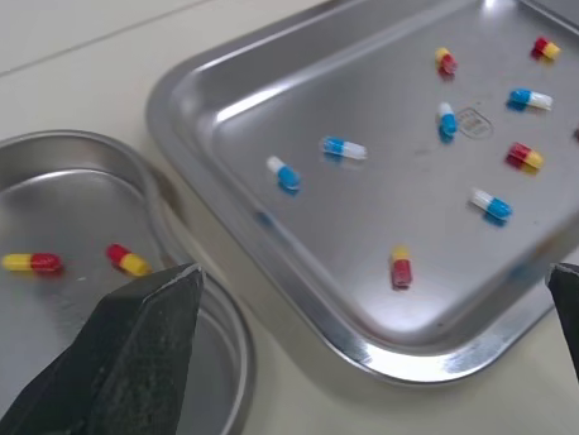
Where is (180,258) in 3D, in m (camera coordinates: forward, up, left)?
(0.194, -0.016, 0.041)

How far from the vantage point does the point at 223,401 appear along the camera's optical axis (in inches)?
7.17

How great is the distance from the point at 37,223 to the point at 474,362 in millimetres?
197

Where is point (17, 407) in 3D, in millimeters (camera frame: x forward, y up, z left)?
(63, -23, 33)

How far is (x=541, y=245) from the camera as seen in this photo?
22.3cm

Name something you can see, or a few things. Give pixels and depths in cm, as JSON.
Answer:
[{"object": "tray", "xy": [309, 94], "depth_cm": 28.8}]

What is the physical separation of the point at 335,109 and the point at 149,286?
21.4cm

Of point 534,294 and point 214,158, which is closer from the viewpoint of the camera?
point 534,294

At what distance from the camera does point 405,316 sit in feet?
0.67

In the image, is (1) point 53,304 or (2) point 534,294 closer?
(2) point 534,294

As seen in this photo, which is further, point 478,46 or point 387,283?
point 478,46

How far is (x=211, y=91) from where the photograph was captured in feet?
0.88

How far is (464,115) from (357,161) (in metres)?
0.07

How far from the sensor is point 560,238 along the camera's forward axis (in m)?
0.22

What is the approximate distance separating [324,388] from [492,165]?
0.15 metres

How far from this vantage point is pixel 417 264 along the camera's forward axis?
21.9 centimetres

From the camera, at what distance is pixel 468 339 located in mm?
173

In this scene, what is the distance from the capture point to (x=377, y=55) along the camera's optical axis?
30.9 cm
